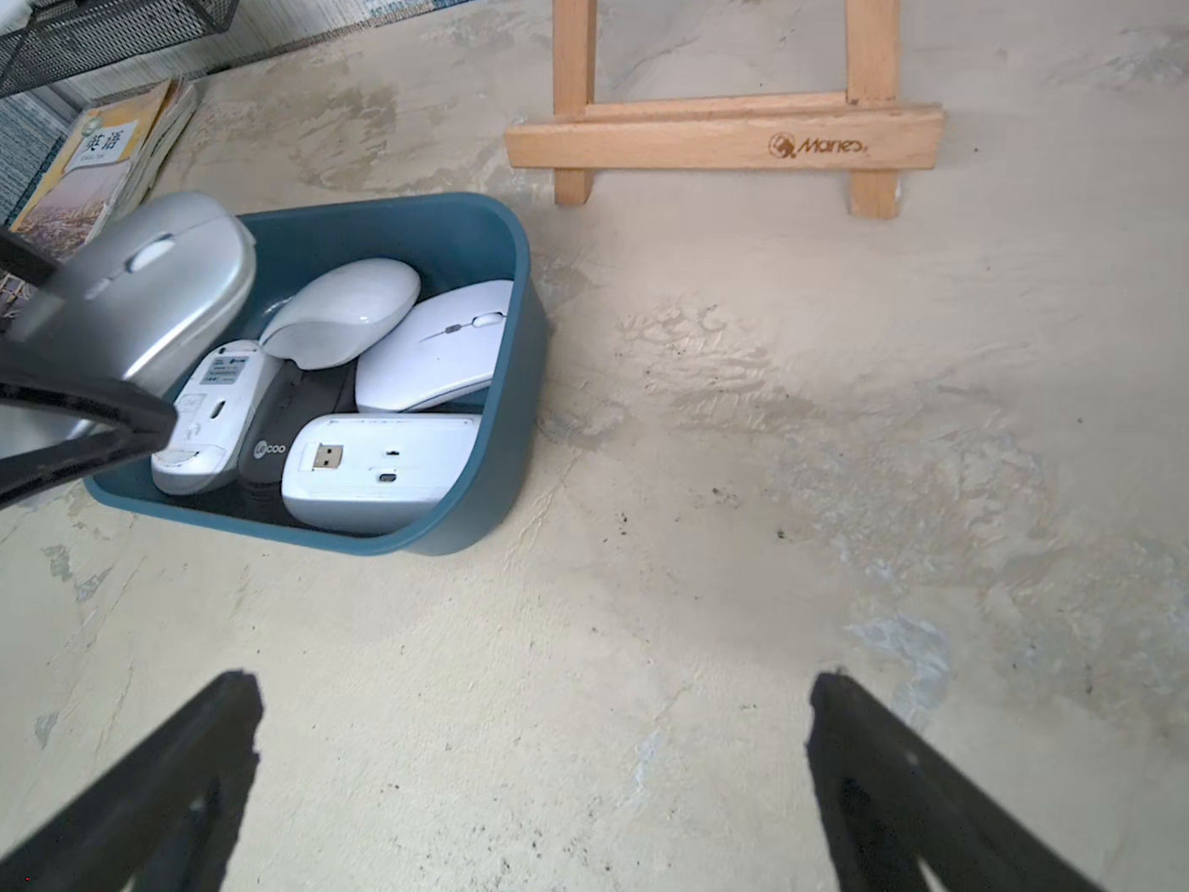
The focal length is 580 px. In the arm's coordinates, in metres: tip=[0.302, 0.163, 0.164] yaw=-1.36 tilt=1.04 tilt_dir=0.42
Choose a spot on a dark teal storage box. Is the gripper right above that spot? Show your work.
Dark teal storage box: pixel (454, 234)
Going straight down, the gripper lands at: (671, 737)
Offset right in the picture ≈ -0.080 m
Offset up in the picture ≈ 0.213 m
Picture right, in the arm's axes = (cos(yaw), sin(yaw)) = (cos(-1.36), sin(-1.36)) = (0.209, -0.978)
Picture up, in the arm's axes = (-sin(yaw), cos(yaw)) = (0.978, 0.209)
Move = offset right * picture right + offset up * picture up = -0.080 * (0.209, -0.978) + 0.213 * (0.978, 0.209) = (0.192, 0.123) m
Target = tip + move = (0.302, 0.163) + (0.192, 0.123) = (0.494, 0.286) m
Distance to move = sqrt(0.192^2 + 0.123^2) = 0.228 m
Lined up (within 0.02 m)? 0.228 >= 0.02, so no
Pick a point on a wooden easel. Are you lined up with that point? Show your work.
Wooden easel: pixel (852, 128)
Going straight down, the gripper lands at: (671, 737)
Offset right in the picture ≈ 0.104 m
Offset up in the picture ≈ 0.196 m
Picture right, in the arm's axes = (cos(yaw), sin(yaw)) = (cos(-1.36), sin(-1.36)) = (0.209, -0.978)
Picture up, in the arm's axes = (-sin(yaw), cos(yaw)) = (0.978, 0.209)
Move = offset right * picture right + offset up * picture up = 0.104 * (0.209, -0.978) + 0.196 * (0.978, 0.209) = (0.213, -0.061) m
Target = tip + move = (0.302, 0.163) + (0.213, -0.061) = (0.515, 0.102) m
Distance to move = sqrt(0.213^2 + (-0.061)^2) = 0.222 m
Lined up (within 0.02 m)? 0.222 >= 0.02, so no
